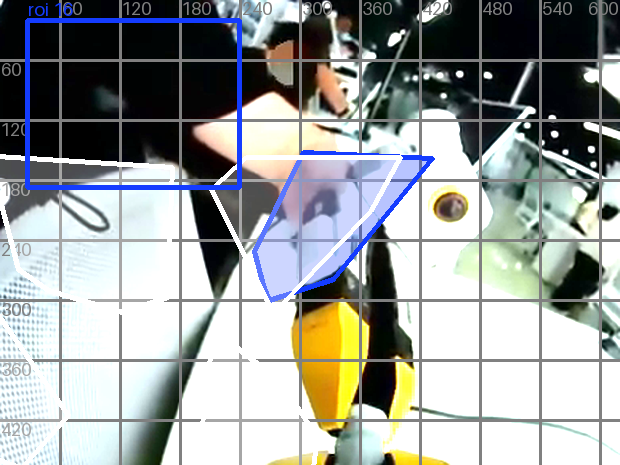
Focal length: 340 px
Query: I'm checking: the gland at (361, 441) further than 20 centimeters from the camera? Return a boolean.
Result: False
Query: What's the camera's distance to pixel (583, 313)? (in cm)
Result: 228.9
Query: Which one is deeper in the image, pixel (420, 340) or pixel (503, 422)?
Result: pixel (420, 340)
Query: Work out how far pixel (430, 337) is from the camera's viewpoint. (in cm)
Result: 44.2
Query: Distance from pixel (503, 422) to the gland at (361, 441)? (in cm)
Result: 35.4
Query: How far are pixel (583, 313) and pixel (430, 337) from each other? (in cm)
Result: 300.6
